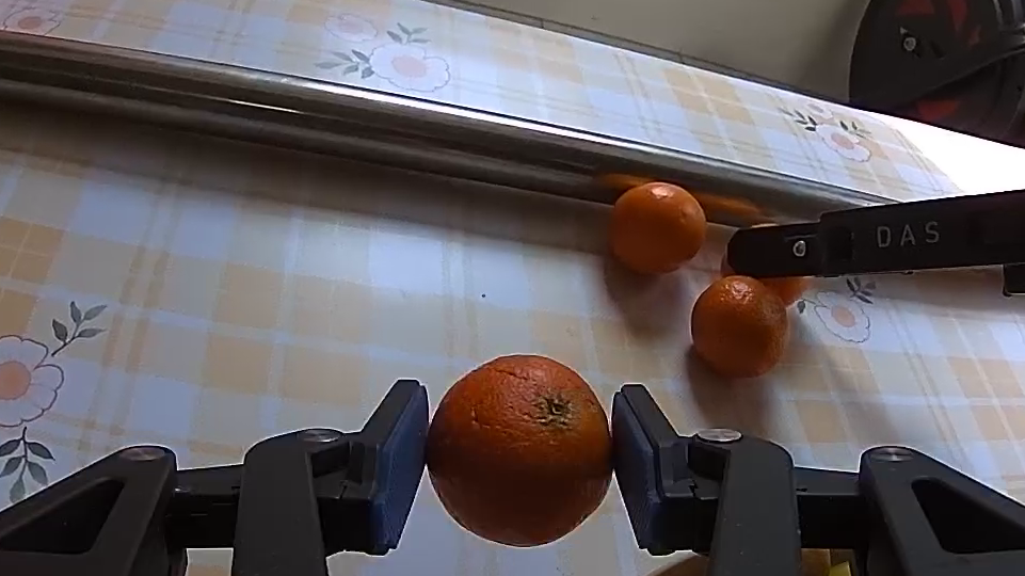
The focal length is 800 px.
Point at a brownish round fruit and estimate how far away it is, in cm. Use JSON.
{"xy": [521, 446], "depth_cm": 12.7}
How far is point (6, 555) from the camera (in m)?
0.063
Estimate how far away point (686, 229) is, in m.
0.299
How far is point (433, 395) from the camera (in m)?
0.242
